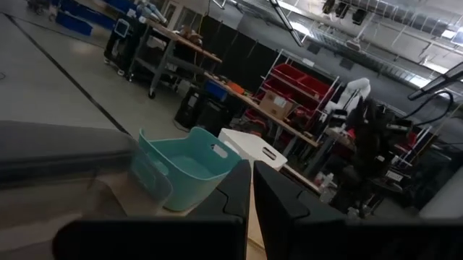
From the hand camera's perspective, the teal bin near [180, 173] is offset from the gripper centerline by 0.110 metres down.
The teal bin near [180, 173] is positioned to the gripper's left.
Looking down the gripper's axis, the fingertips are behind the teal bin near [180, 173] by 0.190 metres.
